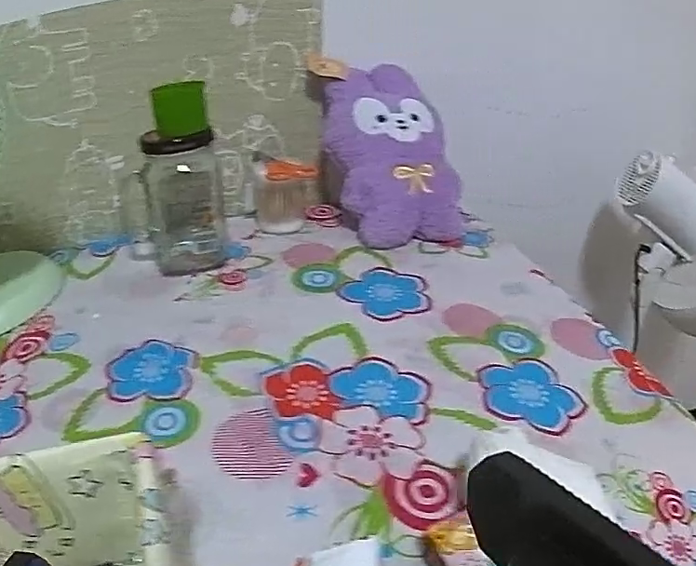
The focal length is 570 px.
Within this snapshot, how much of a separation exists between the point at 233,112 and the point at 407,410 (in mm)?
421

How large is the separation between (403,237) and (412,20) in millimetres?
282

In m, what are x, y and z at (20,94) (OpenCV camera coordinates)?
(-0.351, -0.228, 0.540)

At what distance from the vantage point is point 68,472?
0.213m

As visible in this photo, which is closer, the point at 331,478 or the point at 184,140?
the point at 331,478

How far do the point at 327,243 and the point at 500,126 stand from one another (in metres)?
0.325

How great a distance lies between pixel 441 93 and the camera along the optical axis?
0.708m

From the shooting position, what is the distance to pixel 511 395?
39.9 cm

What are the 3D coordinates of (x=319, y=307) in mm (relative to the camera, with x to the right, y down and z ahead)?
(-25, 22, 500)

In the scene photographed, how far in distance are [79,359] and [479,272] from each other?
38.2cm

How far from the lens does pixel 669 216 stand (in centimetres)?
69.6

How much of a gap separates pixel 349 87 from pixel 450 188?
0.523 feet

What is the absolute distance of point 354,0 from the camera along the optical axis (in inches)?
24.43

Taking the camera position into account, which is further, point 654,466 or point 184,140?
point 184,140

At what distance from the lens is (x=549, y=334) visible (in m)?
0.470

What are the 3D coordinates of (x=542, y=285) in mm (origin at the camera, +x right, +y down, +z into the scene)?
(192, -3, 547)

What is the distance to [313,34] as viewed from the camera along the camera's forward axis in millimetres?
626

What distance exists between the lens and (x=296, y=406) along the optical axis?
1.261 ft

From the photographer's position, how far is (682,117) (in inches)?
33.01

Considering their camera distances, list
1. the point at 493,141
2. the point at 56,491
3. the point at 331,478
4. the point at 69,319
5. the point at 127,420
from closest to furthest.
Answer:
the point at 56,491 → the point at 331,478 → the point at 127,420 → the point at 69,319 → the point at 493,141

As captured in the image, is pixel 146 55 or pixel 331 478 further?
pixel 146 55

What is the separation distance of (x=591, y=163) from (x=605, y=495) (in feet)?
2.110

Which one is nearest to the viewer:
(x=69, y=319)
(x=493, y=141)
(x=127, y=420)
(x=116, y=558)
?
(x=116, y=558)
